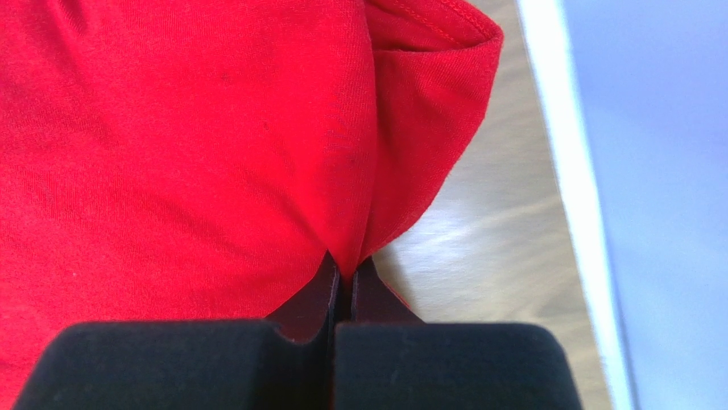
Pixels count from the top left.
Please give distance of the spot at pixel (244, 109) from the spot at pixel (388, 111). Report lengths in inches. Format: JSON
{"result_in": 2.1}
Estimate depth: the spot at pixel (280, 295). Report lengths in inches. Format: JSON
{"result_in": 6.0}
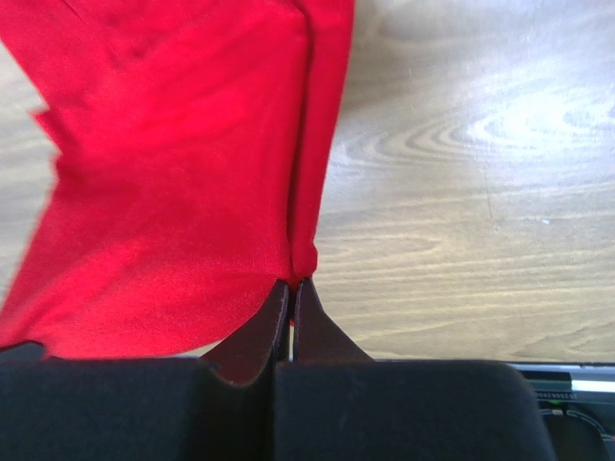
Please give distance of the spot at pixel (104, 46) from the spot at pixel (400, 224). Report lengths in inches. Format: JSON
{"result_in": 9.1}
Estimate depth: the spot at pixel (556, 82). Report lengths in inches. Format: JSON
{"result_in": 9.0}
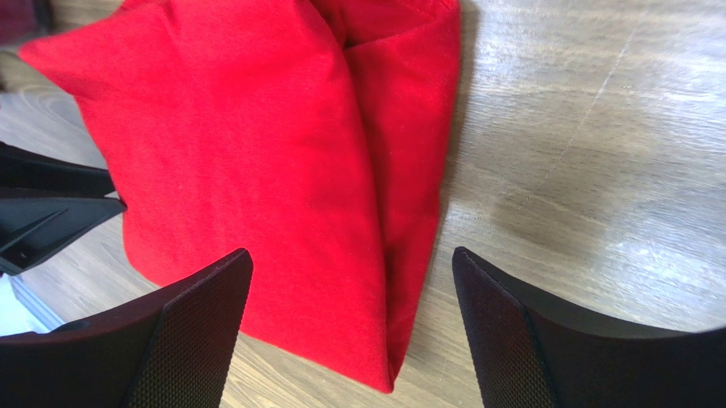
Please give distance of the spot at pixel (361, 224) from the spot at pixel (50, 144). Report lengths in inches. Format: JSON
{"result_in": 16.5}
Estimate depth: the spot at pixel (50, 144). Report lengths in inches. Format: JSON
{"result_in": 15.8}
